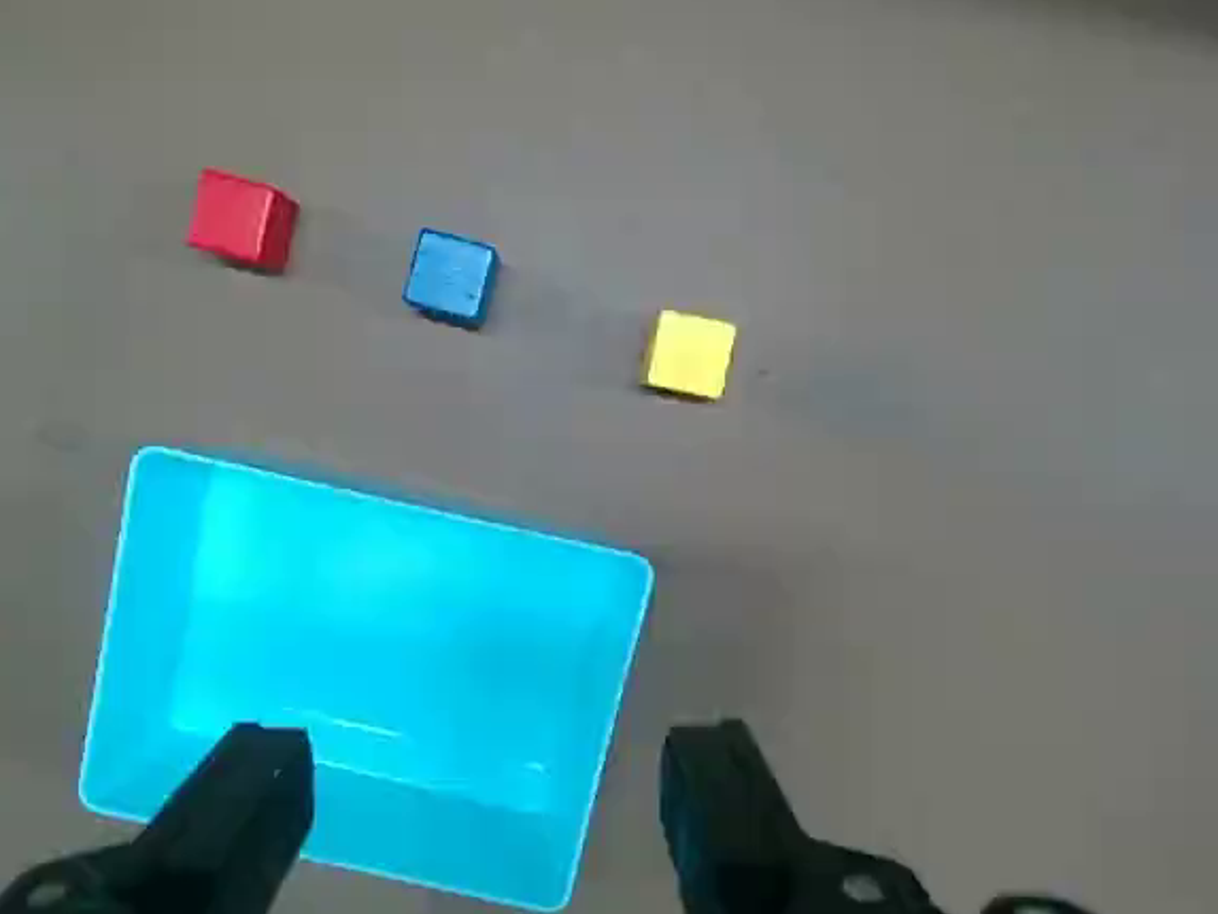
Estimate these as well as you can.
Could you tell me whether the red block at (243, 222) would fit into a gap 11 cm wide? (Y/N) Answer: Y.
